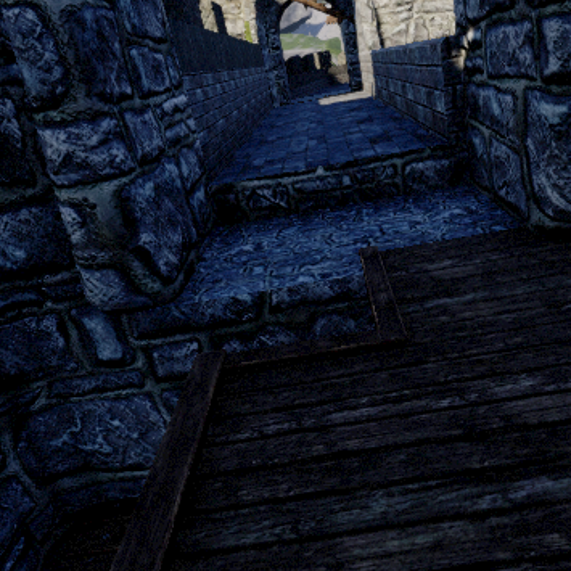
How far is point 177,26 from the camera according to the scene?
552cm

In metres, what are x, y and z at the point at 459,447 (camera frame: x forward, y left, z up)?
(2.02, -0.70, -0.64)

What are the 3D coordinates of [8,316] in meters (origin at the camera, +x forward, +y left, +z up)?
(4.13, 2.09, -0.22)

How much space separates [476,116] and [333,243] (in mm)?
1857

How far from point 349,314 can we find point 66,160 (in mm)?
2234

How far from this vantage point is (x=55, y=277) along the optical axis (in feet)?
13.1

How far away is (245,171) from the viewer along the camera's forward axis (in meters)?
6.18

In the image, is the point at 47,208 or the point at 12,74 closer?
the point at 12,74

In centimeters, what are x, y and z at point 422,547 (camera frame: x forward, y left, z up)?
(167, -45, -85)

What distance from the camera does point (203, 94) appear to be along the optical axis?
623 cm

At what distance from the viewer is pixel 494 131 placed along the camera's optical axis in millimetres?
4273

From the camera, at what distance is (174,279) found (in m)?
4.07

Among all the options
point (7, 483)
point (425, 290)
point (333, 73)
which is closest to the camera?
point (425, 290)

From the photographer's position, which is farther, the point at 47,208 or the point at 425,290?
the point at 47,208

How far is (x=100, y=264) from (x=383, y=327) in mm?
1992

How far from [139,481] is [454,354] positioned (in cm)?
336

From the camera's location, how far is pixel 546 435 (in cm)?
197

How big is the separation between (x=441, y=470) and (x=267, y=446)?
75cm

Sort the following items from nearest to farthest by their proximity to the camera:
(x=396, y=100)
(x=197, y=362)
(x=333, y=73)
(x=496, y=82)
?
1. (x=197, y=362)
2. (x=496, y=82)
3. (x=396, y=100)
4. (x=333, y=73)

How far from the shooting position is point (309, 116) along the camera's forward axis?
35.3ft

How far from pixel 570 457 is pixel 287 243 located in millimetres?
3305

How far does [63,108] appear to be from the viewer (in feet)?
10.6

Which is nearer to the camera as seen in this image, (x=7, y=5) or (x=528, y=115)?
(x=7, y=5)
